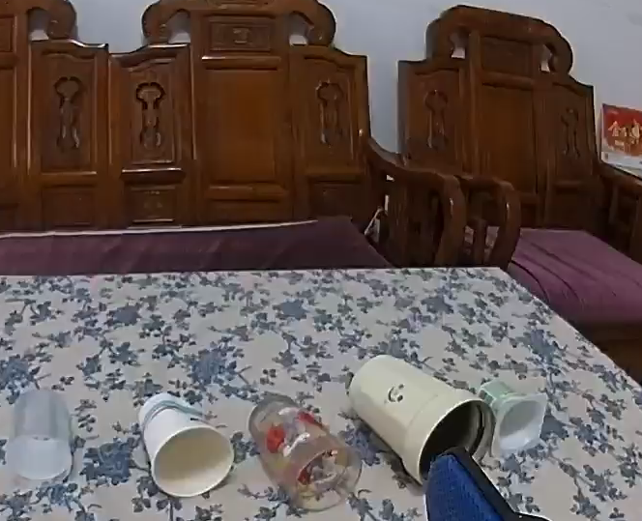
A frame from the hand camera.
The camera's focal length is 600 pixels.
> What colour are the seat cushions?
The seat cushions are purple.
> The spot at pixel (632, 184) farther than the bench seen at (62, 259) by? Roughly is fine.
Just about 362 mm.
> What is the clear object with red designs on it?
It is a see-through cup or glass lying on its side.
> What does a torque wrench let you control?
How tightly a bolt is turned
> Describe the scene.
Several cups and containers are lined up on a table with a blue floral cloth, most of them tipped over. Behind the table are carved wooden seats with purple cushions against a pale wall. Part of a blue object pokes in at the bottom edge.
